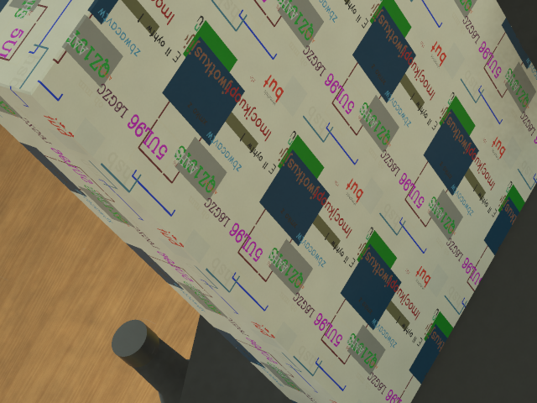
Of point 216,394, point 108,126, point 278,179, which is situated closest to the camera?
point 108,126

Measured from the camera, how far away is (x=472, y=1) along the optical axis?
68.1 cm

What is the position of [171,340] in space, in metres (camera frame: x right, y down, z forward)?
(-0.157, 0.226, 2.370)

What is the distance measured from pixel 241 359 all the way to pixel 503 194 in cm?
16.9

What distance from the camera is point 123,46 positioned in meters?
0.531

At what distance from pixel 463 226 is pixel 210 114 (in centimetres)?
19.5

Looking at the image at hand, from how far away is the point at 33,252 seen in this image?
2650 mm

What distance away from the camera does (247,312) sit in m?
0.619

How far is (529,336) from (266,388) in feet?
0.477

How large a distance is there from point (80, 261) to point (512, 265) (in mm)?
1893

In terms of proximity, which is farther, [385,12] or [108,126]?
[385,12]

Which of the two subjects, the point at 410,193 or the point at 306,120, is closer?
the point at 306,120

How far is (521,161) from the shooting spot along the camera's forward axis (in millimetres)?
745

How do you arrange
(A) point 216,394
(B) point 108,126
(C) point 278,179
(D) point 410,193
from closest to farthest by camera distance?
(B) point 108,126
(C) point 278,179
(D) point 410,193
(A) point 216,394

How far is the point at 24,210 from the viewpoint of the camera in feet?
8.940

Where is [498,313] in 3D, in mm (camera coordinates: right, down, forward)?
(115, 56, 728)

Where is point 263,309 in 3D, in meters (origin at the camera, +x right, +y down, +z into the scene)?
(-0.002, 0.046, 0.624)

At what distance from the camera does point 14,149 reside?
283.8cm

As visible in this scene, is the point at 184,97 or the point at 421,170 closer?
the point at 184,97

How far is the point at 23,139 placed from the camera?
56.9 cm

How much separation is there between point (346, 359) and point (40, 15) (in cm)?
23.6

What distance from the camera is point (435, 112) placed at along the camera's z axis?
0.680m

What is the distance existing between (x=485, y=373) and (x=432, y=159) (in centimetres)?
11.0
